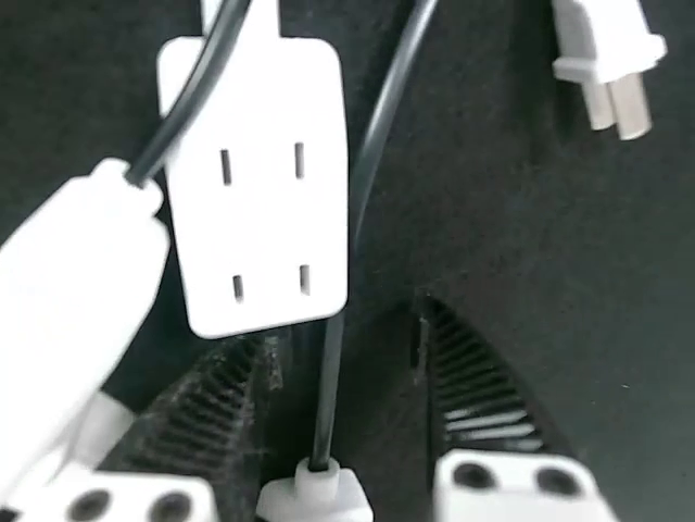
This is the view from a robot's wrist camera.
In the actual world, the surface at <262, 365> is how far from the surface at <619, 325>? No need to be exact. Around 12 cm.
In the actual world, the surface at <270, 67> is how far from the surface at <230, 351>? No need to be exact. Around 6 cm.
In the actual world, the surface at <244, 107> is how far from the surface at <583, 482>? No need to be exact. Around 8 cm.
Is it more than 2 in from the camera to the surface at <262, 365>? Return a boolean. True
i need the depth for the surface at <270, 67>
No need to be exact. It's roughly 9 cm from the lens.
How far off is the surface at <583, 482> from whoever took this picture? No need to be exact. The depth is 7 cm.
